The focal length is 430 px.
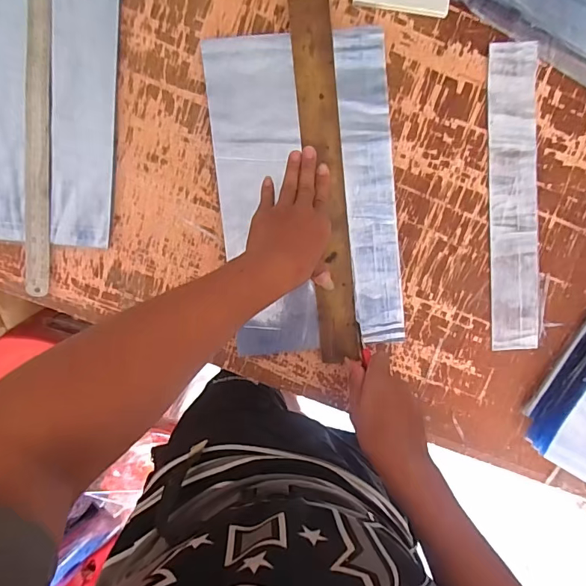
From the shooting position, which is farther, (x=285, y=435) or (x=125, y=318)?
(x=285, y=435)

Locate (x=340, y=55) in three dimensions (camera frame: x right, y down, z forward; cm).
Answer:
(5.7, -28.1, 52.0)

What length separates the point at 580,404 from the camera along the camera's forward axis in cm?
49.3

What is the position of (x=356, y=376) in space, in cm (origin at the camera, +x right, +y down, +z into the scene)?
(7.5, 9.8, 49.6)

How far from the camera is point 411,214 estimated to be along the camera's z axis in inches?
21.36

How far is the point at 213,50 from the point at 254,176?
150 millimetres

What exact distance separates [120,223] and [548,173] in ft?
1.776

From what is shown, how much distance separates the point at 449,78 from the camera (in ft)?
1.746

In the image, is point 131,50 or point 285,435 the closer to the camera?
point 131,50

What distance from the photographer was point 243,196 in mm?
530

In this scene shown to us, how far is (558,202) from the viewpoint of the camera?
1.775ft

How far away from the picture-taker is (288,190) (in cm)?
50.6

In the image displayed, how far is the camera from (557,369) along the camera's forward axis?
0.544 meters

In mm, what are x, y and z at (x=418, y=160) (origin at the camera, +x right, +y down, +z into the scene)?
(157, -166, 538)

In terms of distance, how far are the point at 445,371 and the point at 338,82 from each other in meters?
0.387

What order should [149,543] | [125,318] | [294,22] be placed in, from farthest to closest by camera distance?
1. [294,22]
2. [149,543]
3. [125,318]

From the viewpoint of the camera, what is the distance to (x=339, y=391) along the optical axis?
1.840ft

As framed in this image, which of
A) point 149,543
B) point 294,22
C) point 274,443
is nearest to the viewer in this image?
point 149,543

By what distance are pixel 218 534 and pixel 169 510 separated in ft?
0.460

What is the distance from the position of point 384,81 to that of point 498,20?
0.529ft

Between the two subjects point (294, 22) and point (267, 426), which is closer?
point (294, 22)

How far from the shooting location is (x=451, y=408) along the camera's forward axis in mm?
561

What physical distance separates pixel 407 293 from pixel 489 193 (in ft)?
0.534
